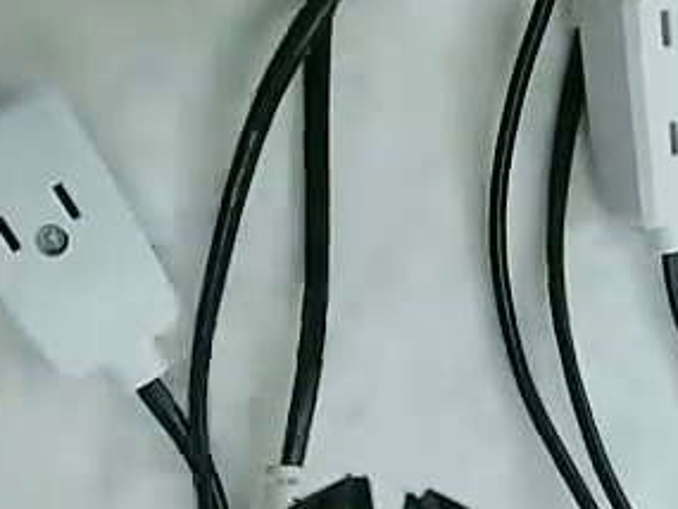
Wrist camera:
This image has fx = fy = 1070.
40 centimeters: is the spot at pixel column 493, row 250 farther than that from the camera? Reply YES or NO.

NO.

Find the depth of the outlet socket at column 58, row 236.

20.4 centimeters.

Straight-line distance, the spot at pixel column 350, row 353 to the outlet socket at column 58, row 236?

6.2 centimeters.

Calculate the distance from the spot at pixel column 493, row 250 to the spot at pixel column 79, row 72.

8.9 centimeters.

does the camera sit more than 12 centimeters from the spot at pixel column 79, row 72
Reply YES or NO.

YES.

